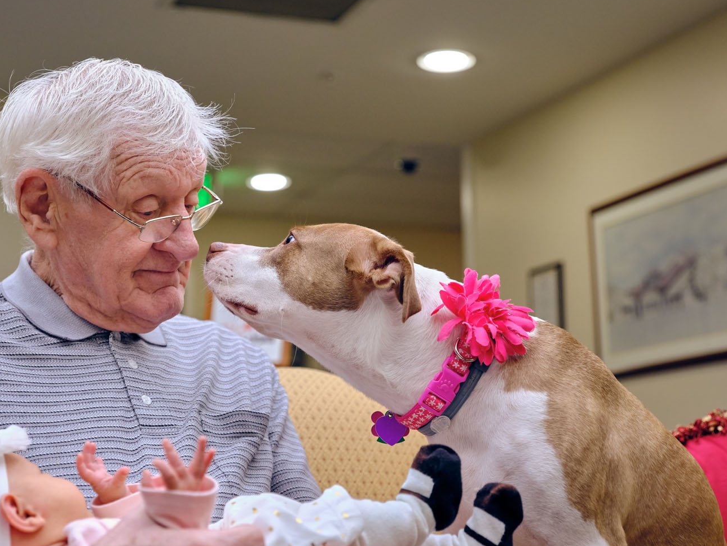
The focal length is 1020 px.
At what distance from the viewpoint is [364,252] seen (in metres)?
1.47

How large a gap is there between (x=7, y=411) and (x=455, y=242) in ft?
21.5

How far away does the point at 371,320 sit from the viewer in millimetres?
1467

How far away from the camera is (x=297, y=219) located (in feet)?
23.9

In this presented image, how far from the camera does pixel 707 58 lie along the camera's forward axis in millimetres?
4313

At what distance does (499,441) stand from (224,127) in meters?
0.79

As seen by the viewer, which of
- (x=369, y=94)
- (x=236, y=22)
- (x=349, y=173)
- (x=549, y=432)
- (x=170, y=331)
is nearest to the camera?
(x=549, y=432)

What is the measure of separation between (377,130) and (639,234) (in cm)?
164

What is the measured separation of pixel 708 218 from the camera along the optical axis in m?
4.22

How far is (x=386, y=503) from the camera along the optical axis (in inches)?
40.4

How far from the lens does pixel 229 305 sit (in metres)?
1.51

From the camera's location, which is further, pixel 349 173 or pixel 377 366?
pixel 349 173

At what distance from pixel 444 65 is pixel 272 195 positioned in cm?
246

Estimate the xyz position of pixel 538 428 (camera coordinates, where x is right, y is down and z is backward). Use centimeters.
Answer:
(24, 21, -138)

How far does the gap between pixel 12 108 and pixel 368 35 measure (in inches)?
114

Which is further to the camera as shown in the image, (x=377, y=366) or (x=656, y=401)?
(x=656, y=401)

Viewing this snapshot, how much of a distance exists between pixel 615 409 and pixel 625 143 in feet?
11.2

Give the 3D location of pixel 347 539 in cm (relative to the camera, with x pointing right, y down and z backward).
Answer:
(-2, 27, -102)

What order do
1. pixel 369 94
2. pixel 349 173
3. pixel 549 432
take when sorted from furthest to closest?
pixel 349 173, pixel 369 94, pixel 549 432

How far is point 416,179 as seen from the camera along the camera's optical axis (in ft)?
21.6

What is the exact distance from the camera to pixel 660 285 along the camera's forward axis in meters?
4.44

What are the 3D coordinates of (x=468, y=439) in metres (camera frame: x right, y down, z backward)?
(0.15, 0.23, -1.41)

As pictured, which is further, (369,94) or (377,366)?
(369,94)
